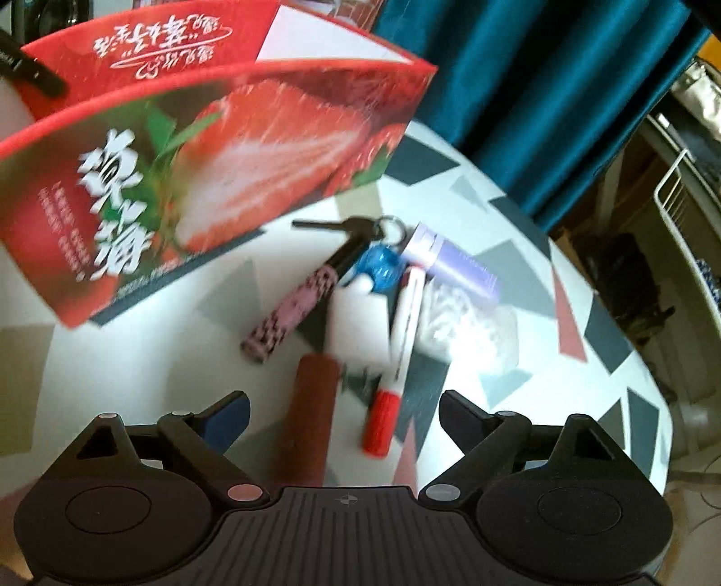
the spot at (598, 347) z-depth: 32 centimetres
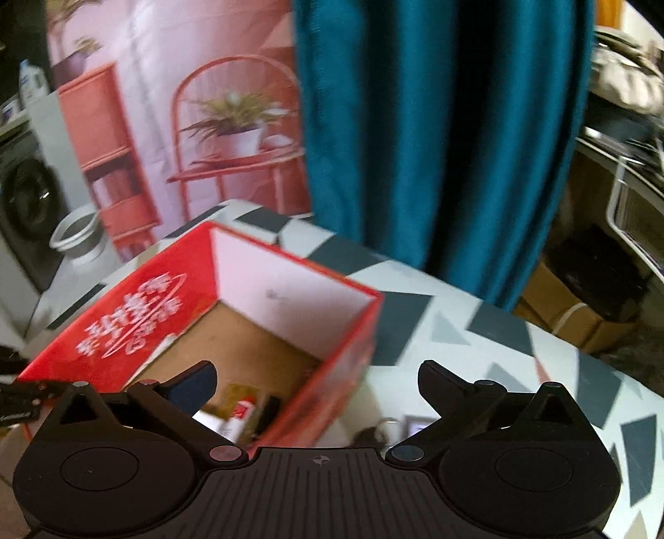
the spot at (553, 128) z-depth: 32 centimetres
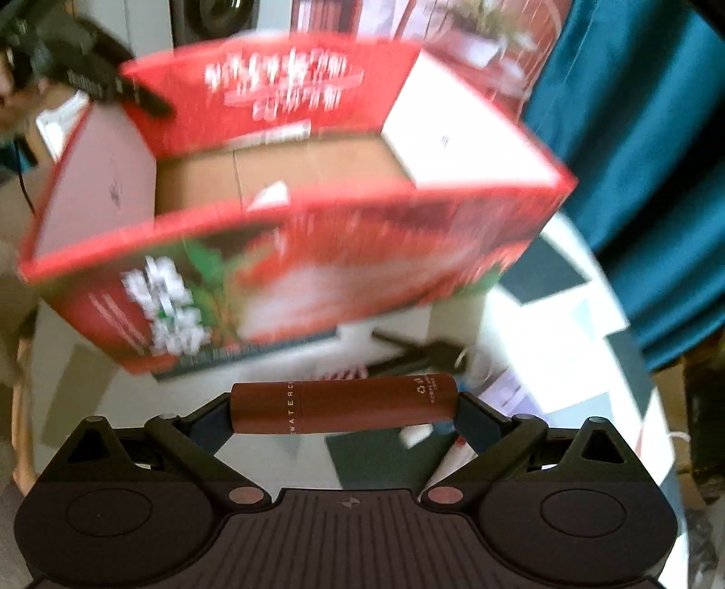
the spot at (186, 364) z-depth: 23 centimetres
